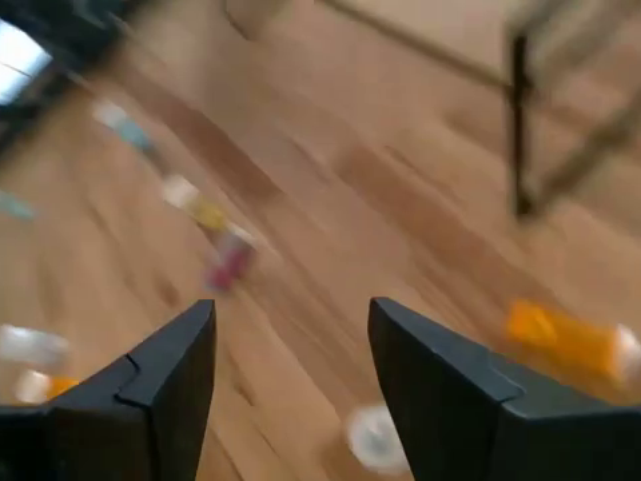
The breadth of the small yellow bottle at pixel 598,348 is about 2.8 centimetres.
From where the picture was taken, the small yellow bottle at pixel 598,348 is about 25.8 centimetres away.
